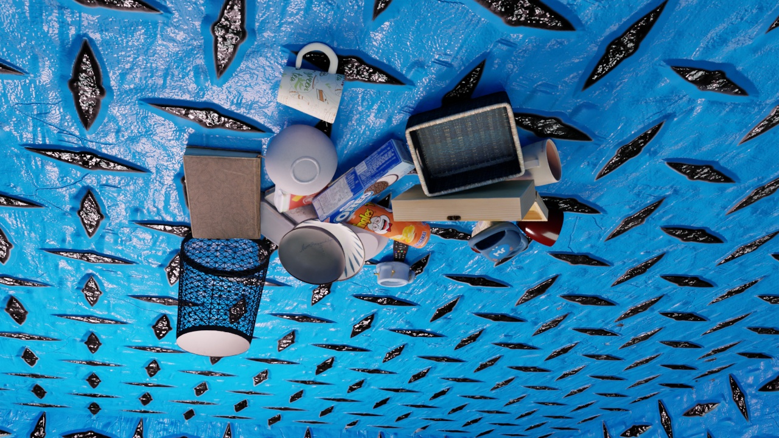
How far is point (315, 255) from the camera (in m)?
1.160
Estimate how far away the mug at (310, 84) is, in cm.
90.8
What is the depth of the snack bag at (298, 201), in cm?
113.6
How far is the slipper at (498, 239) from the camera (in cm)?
125.9
